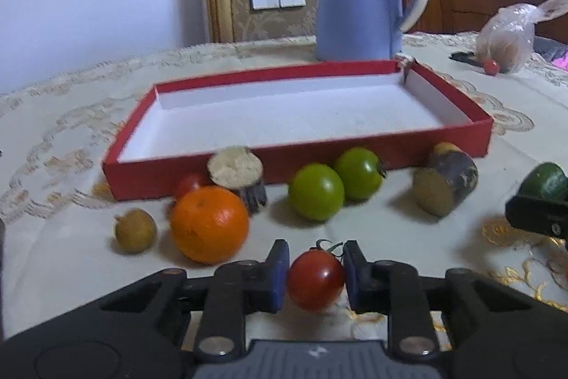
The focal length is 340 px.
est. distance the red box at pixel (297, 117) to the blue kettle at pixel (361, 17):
24.4 cm.
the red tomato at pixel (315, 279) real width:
2.2 cm.
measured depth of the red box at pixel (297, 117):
34.7 cm.
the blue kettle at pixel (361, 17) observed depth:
49.0 cm.
